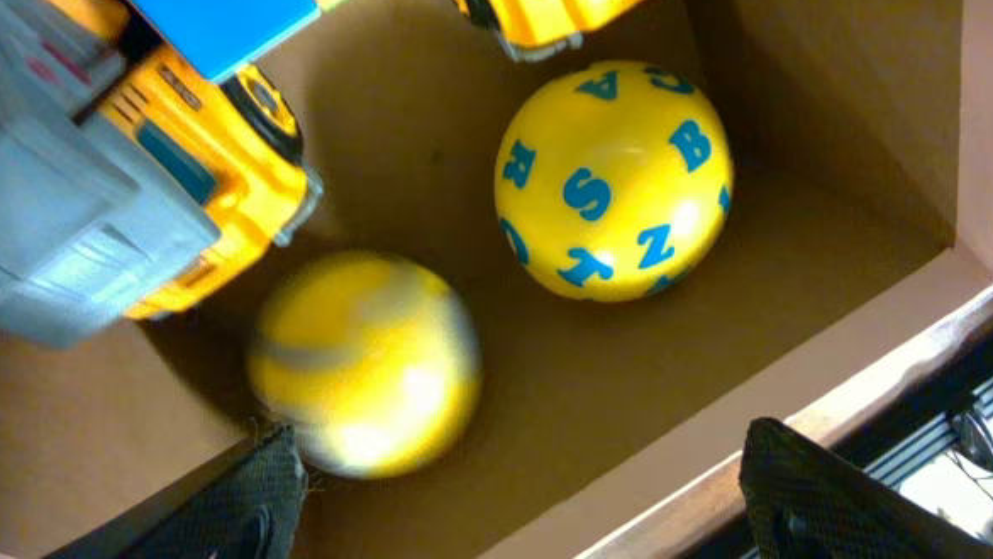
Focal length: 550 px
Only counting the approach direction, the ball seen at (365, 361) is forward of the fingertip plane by 1.5 in.
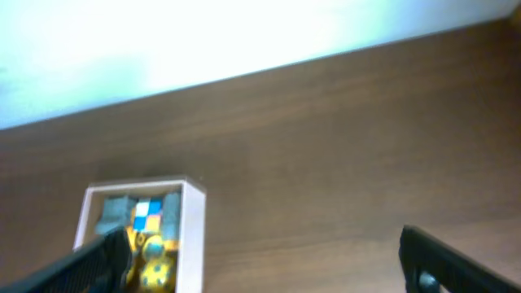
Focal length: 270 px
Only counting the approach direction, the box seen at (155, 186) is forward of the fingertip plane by 12.6 in.
